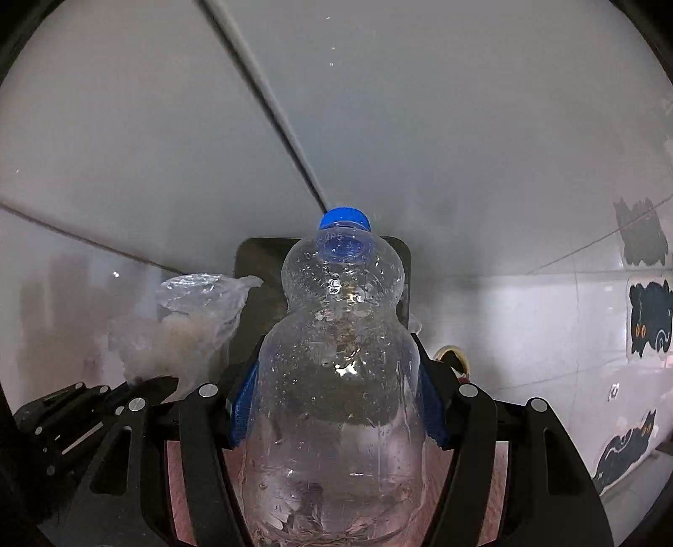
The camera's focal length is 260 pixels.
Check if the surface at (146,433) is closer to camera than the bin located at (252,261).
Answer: yes
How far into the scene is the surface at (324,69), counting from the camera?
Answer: Approximately 7.7 centimeters.
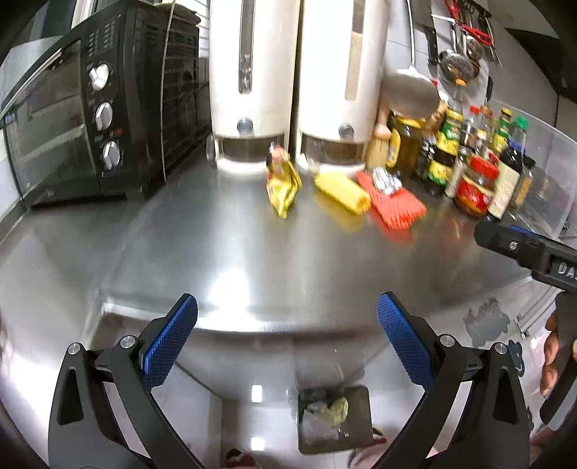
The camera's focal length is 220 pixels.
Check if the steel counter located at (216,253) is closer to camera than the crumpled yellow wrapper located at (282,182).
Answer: yes
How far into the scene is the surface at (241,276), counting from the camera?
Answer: Approximately 21.5 centimeters.
